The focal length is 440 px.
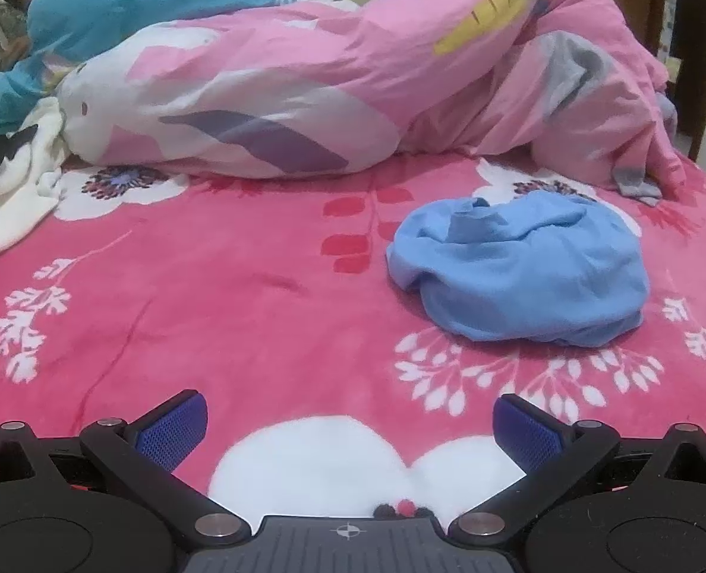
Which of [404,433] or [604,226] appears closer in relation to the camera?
[404,433]

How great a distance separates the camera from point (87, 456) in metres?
0.077

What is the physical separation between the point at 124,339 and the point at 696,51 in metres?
3.011

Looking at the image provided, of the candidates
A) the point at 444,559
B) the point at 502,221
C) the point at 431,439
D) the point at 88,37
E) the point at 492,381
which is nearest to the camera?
the point at 444,559

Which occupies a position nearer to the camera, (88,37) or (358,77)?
(358,77)

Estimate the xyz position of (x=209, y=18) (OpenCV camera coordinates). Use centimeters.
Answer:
(-22.6, -42.6, 59.0)

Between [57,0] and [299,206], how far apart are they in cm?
55.3

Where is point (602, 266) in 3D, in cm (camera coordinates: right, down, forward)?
(17.9, -1.5, 28.6)

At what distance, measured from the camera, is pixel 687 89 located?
1892 millimetres

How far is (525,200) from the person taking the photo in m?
0.339

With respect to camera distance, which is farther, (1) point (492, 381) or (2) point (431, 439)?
(1) point (492, 381)

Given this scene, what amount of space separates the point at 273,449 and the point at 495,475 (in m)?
0.118

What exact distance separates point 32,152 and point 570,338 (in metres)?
0.660

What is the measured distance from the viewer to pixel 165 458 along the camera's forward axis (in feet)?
0.347

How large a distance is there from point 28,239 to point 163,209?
167 mm

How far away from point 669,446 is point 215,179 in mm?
544

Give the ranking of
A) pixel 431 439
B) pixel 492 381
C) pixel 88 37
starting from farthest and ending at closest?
pixel 88 37
pixel 492 381
pixel 431 439

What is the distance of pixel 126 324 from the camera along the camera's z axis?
0.295m

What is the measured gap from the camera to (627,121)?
0.515 m

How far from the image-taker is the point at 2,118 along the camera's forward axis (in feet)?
1.772

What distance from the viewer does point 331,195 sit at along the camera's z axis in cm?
50.6

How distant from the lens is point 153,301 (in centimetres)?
32.1

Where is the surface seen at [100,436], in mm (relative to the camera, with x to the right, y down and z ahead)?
(-55, 32, 82)
